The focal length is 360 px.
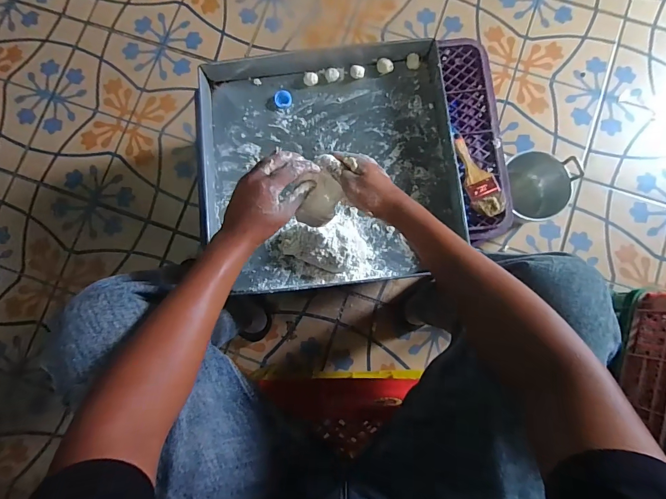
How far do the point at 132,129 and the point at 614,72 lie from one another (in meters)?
1.382

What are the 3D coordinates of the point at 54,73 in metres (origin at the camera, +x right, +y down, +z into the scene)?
(-0.799, -0.504, 1.032)

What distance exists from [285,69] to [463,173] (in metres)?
0.411

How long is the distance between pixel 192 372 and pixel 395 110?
1.950 feet

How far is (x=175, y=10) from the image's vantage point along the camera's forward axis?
1.049 meters

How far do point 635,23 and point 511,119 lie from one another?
483mm

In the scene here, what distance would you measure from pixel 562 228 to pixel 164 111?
114.7cm

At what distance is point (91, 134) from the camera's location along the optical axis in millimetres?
1006

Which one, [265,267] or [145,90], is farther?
[145,90]

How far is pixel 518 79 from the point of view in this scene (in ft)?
3.378

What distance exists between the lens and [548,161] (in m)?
0.888

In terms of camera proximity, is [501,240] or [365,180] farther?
[501,240]

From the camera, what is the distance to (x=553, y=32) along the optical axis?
1046 mm

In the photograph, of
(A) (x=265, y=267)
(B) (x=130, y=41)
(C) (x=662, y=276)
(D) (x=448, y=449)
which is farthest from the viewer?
(B) (x=130, y=41)

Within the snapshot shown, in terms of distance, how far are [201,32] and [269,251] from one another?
777 mm

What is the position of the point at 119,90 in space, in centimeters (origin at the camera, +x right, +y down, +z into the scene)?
(-60.7, -45.2, 102.4)

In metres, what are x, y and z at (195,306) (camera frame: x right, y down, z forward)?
(-0.158, 0.065, 0.415)

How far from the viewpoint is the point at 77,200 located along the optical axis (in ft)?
3.150

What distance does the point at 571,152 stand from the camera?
3.252 feet

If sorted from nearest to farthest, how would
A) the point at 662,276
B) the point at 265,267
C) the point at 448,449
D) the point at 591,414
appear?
the point at 591,414 → the point at 448,449 → the point at 265,267 → the point at 662,276

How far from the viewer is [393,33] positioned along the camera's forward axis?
1.038m

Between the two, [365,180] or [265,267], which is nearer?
[365,180]

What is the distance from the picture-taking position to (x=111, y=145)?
3.282 ft
